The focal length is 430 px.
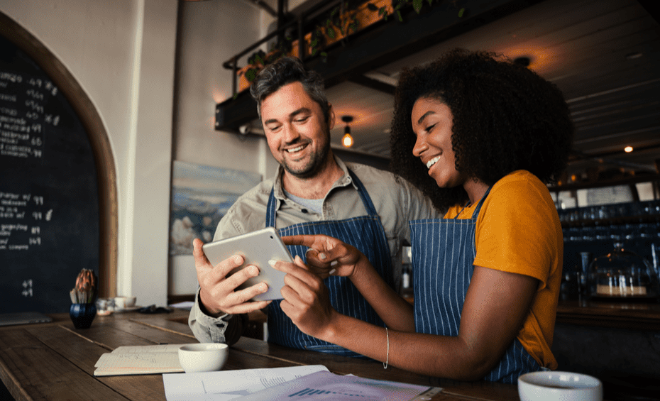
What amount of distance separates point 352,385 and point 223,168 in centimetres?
424

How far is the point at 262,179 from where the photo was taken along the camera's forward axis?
5.16 m

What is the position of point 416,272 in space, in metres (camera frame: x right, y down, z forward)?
(0.24, 0.20, 1.20)

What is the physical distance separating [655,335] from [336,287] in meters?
1.86

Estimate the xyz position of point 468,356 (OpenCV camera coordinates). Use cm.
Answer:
(28, 32, 89)

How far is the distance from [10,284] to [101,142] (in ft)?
4.56

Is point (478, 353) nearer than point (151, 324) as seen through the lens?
Yes

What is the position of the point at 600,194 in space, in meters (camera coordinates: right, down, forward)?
(3.37, -0.07, 5.46)

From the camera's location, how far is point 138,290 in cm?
392

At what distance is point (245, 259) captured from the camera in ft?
3.41

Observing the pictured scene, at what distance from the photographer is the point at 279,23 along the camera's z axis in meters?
5.00

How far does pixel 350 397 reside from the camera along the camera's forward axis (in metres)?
0.79

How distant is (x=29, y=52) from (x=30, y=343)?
3.16 m

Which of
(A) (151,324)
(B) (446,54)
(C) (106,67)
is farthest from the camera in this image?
(C) (106,67)

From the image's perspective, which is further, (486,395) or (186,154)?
(186,154)

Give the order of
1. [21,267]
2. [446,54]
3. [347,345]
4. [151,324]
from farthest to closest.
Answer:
[21,267]
[151,324]
[446,54]
[347,345]

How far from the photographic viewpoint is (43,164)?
3.57 metres

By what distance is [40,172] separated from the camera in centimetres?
355

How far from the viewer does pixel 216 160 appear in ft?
15.8

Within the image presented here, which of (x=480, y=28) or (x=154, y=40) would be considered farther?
(x=154, y=40)

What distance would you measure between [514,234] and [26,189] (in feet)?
12.6

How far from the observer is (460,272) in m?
1.07

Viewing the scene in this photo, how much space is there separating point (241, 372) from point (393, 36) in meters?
2.62
